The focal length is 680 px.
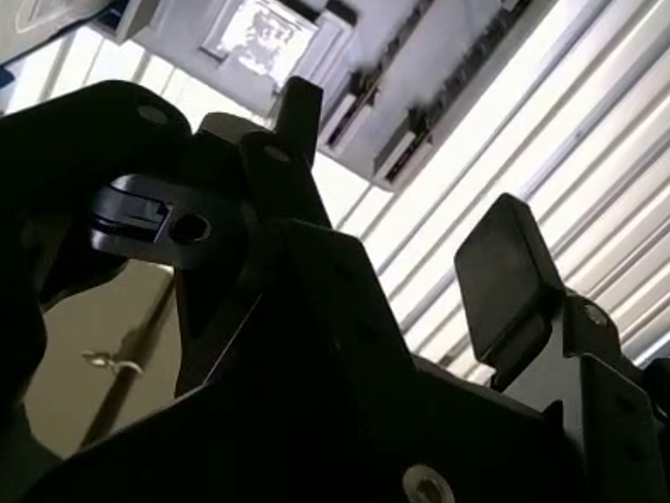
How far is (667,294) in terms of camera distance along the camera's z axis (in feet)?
1.332

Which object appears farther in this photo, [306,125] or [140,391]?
[140,391]

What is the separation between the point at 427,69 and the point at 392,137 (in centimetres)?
4.1

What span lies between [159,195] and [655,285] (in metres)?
0.377

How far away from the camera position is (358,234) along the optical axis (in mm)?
406

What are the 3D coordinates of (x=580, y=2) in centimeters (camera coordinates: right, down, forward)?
(11.9, -12.1, 31.2)

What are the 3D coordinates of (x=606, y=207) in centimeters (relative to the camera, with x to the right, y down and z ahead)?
(15.4, -2.5, 37.6)

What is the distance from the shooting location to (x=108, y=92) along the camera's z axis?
0.334 feet

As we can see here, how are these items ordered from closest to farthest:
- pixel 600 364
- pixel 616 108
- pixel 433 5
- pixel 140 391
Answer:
pixel 600 364
pixel 433 5
pixel 616 108
pixel 140 391

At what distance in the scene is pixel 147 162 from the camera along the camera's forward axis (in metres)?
0.098

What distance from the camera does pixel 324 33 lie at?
1.058ft

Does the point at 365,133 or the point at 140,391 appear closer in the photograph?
the point at 365,133

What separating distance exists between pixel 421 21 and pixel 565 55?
7.6 cm

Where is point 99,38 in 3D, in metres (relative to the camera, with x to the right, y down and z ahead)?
(-0.123, -0.111, 0.350)

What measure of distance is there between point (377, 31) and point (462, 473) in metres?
0.290

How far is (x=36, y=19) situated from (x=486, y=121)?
222 millimetres

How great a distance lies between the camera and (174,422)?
2.76 inches

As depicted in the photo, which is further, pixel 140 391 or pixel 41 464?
pixel 140 391

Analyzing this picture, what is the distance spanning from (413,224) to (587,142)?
0.108 m

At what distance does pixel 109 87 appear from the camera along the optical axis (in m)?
0.103

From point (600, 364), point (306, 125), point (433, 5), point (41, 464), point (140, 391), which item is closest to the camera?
point (41, 464)

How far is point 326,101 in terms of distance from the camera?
0.349 meters

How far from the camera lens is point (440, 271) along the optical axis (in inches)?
16.36
